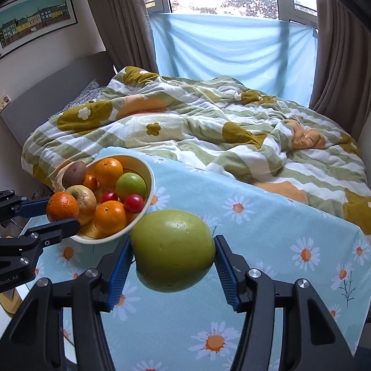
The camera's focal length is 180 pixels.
(1) Okay, how far behind the large green apple at pixel [173, 251] does the bowl at pixel [147, 168] sit? No need to be exact. Say it as you would aloud.
Solution: twenty-three centimetres
(2) How far from the camera would you say pixel [244, 169] is? No need to be exact. Say it as you would aloud.
Solution: fifty centimetres
(3) depth of pixel [278, 240]
No need to be exact. Say it as you would aloud.
Solution: twenty-four centimetres
